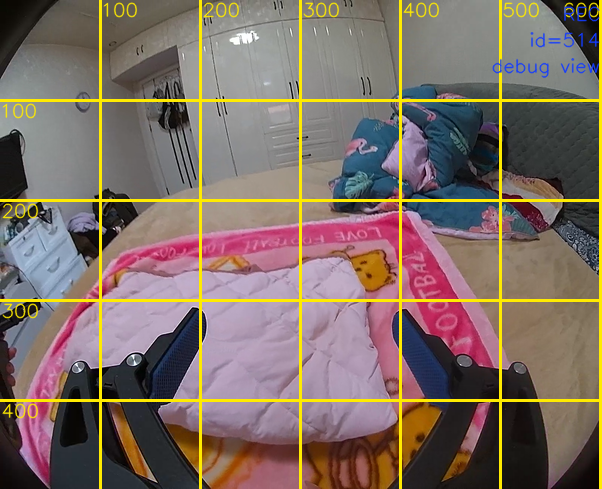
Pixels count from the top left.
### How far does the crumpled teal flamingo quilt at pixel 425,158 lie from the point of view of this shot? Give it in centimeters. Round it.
approx. 74 centimeters

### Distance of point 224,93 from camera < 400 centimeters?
yes

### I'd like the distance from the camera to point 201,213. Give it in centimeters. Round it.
approx. 102 centimeters

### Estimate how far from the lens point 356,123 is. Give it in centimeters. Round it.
approx. 226 centimeters

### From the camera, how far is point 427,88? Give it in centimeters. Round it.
approx. 83 centimeters

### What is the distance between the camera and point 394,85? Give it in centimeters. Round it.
approx. 201 centimeters

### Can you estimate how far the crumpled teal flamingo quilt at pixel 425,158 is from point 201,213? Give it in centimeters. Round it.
approx. 100 centimeters

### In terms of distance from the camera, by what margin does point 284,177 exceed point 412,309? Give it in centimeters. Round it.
approx. 98 centimeters

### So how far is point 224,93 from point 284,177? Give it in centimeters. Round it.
approx. 154 centimeters

